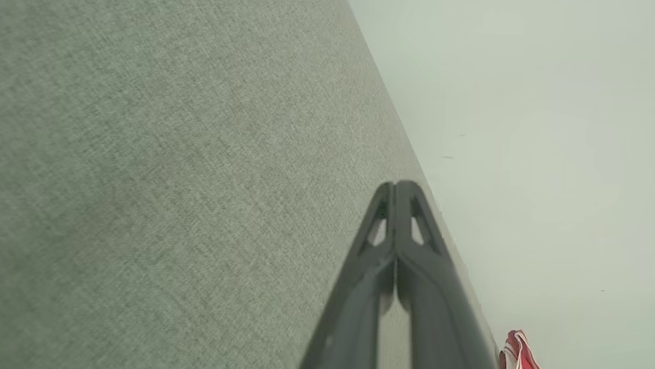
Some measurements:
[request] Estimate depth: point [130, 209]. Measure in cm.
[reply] about 16.6cm
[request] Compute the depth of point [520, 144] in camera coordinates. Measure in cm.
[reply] about 60.6cm
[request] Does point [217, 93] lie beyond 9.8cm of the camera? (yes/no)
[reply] yes
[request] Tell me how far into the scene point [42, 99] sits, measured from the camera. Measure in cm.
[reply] about 15.0cm
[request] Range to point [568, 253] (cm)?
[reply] about 67.9cm
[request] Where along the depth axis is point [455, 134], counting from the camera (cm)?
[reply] about 62.5cm
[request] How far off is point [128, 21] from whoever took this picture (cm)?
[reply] about 18.7cm
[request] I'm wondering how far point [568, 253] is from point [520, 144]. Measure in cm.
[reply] about 24.6cm
